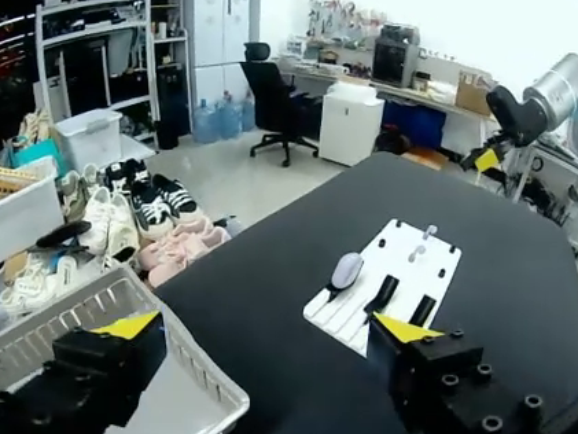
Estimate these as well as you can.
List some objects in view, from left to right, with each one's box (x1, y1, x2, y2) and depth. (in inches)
- white plastic bin: [56, 108, 122, 172], 44.3 in
- white sneaker: [78, 187, 113, 255], 32.1 in
- black sneaker: [103, 162, 132, 199], 42.3 in
- white sneaker: [106, 192, 139, 262], 29.8 in
- black sneaker: [124, 159, 151, 185], 44.7 in
- black sneaker: [130, 183, 173, 240], 34.9 in
- black sneaker: [152, 174, 203, 224], 36.6 in
- blue water bottle: [194, 99, 218, 144], 115.4 in
- black office chair: [240, 43, 319, 168], 94.4 in
- white plastic board: [303, 220, 461, 356], 16.8 in
- white cabinet: [319, 92, 384, 166], 91.2 in

